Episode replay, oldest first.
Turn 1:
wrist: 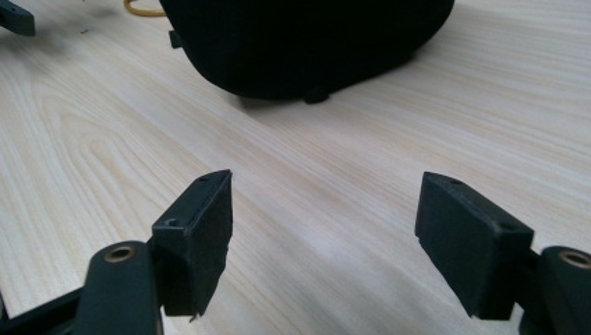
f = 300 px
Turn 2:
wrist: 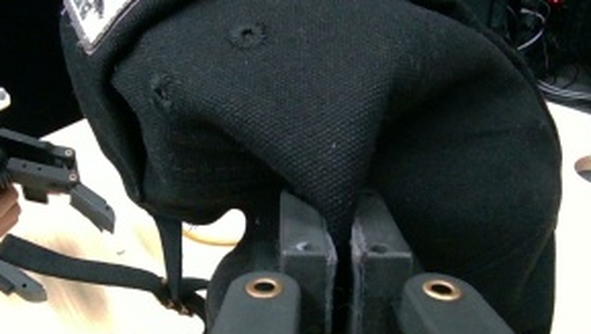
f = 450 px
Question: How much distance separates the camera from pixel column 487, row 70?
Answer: 10.3 cm.

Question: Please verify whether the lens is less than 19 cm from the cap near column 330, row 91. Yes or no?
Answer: Yes.

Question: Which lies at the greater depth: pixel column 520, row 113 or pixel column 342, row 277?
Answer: Pixel column 520, row 113.

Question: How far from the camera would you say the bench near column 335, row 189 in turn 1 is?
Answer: 14.8 cm.

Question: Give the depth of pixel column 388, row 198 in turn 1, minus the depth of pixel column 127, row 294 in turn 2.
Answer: -22.5 cm.

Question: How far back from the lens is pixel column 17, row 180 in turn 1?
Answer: 18.9 cm.

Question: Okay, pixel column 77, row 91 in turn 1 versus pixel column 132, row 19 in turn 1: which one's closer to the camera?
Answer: Pixel column 77, row 91 in turn 1.

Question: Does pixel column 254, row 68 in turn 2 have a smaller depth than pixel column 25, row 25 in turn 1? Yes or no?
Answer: Yes.

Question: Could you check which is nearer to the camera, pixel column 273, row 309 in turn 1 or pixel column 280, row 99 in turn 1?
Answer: Pixel column 273, row 309 in turn 1.

